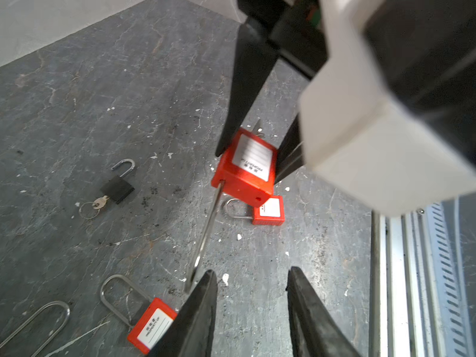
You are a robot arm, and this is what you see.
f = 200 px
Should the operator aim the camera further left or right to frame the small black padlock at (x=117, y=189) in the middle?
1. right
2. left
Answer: 2
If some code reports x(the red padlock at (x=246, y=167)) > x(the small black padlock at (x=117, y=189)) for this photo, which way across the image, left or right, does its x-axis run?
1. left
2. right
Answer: 2
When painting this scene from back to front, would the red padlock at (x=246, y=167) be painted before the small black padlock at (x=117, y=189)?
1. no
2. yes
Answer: 1
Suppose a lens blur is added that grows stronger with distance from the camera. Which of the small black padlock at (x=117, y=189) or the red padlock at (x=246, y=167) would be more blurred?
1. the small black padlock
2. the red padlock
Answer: 1
